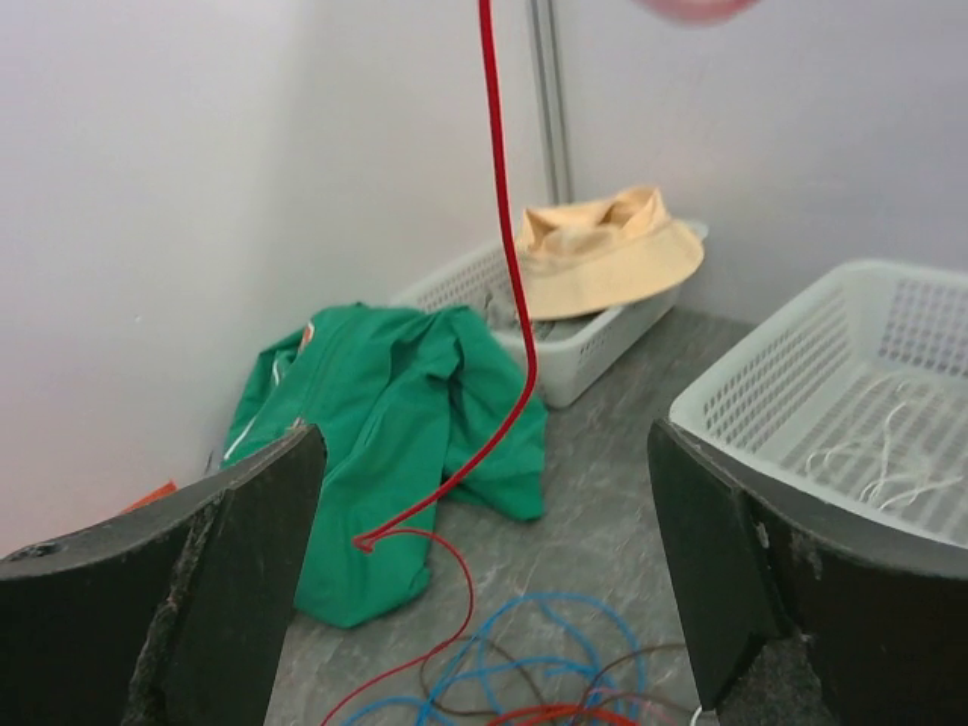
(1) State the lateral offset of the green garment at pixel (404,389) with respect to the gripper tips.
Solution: Left 74 mm.
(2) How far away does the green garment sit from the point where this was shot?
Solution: About 516 mm.
